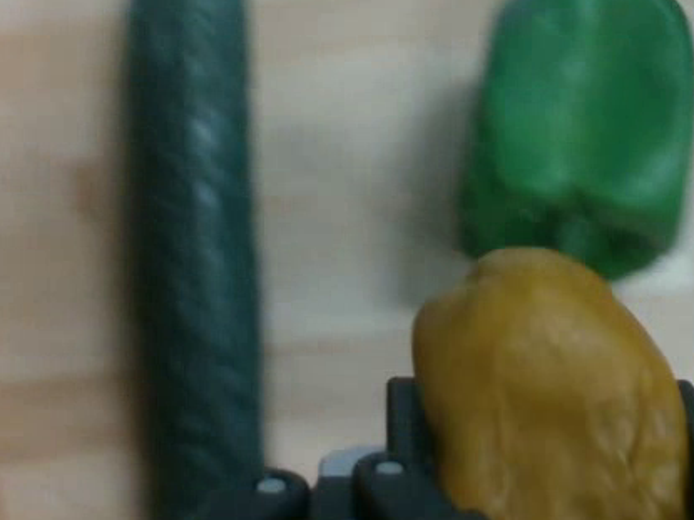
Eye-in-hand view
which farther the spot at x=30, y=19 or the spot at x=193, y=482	the spot at x=30, y=19
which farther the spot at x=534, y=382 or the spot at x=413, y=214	the spot at x=413, y=214
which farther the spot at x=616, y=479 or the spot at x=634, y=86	the spot at x=634, y=86
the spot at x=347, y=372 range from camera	31.5 centimetres
